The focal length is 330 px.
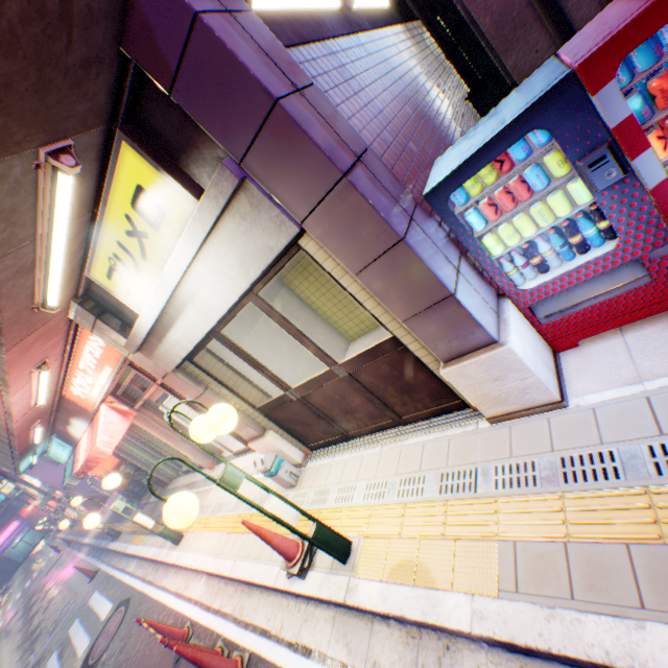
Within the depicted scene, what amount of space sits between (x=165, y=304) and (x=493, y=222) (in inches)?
132

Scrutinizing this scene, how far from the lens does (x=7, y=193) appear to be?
2.24m

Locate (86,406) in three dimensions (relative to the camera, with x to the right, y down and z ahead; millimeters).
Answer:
(-5766, 1687, 7770)

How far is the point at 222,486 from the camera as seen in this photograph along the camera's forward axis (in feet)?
10.1

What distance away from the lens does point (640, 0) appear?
1.86 meters

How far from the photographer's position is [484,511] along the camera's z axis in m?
2.79

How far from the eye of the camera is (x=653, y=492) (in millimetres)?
2076

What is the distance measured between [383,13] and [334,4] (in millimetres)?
2431

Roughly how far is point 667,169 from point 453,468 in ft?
9.65

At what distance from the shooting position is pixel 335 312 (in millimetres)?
7352

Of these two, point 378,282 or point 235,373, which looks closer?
point 378,282

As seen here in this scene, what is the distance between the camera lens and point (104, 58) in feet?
6.86

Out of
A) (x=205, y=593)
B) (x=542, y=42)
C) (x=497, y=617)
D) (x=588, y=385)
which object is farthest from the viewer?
(x=205, y=593)

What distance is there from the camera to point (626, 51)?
72.1 inches

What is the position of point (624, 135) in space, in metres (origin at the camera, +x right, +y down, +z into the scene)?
(1.79, -1.23, 2.06)

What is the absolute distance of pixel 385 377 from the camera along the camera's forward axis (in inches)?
148

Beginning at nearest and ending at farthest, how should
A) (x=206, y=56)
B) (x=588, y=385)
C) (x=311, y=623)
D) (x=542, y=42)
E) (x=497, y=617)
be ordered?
(x=206, y=56), (x=497, y=617), (x=588, y=385), (x=311, y=623), (x=542, y=42)

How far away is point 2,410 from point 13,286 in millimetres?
4804

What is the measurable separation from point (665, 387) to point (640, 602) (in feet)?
4.68

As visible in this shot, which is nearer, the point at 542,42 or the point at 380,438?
the point at 380,438

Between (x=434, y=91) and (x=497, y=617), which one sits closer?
(x=497, y=617)

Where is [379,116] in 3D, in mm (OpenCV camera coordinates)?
(462, -2216, 3400)

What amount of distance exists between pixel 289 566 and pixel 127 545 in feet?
33.1
